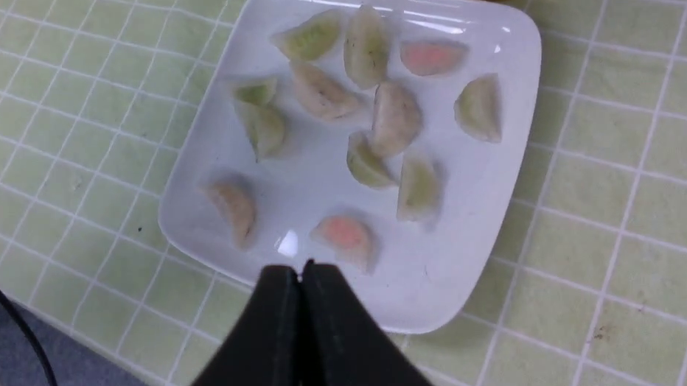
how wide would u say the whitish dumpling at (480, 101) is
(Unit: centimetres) 3.0 cm
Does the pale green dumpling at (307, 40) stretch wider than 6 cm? no
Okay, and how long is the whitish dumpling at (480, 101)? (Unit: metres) 0.042 m
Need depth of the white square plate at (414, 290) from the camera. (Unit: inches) 16.9 in
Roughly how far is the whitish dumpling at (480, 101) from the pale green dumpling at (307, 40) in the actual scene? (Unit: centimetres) 13.7 cm
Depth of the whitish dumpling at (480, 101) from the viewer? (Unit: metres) 0.449 m
